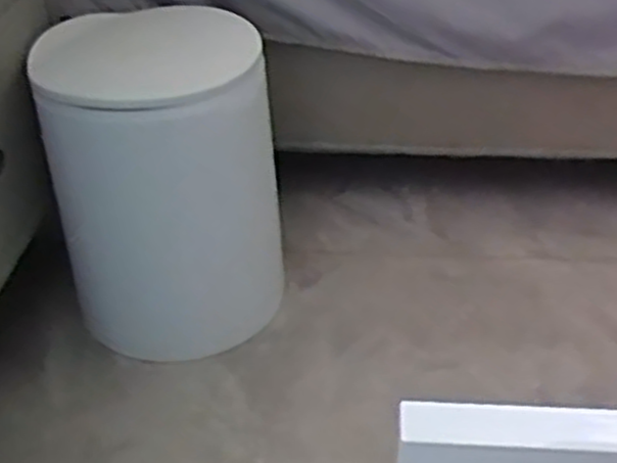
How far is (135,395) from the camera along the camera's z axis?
0.701 m

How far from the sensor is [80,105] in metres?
0.592

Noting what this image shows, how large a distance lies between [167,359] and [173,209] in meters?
0.163

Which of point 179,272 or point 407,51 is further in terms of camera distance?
point 407,51

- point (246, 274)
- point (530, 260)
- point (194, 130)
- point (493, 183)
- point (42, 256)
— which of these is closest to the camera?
point (194, 130)

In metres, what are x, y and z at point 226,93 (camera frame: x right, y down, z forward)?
(-0.064, -0.107, 0.631)

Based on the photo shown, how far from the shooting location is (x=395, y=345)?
75.5cm

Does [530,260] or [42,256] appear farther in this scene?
[530,260]

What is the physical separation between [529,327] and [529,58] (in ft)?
0.826

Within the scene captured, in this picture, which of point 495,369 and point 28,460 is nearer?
point 28,460

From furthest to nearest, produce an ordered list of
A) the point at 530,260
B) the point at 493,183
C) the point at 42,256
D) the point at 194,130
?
the point at 493,183, the point at 530,260, the point at 42,256, the point at 194,130

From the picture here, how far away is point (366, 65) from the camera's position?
800 mm

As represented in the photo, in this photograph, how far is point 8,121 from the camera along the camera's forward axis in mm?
692

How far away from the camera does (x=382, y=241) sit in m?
0.887

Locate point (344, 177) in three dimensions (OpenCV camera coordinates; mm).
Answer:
(43, -65, 978)

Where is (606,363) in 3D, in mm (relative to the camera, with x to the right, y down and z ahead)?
(263, 117, 736)

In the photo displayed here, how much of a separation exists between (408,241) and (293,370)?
0.746 ft

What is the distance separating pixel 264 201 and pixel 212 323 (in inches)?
4.79

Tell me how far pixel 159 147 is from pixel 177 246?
111 millimetres

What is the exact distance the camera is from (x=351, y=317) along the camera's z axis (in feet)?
2.573

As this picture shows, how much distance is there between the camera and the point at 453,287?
817mm

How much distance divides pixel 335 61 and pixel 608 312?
0.351 meters

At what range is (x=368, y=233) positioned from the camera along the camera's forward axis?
90.1 cm
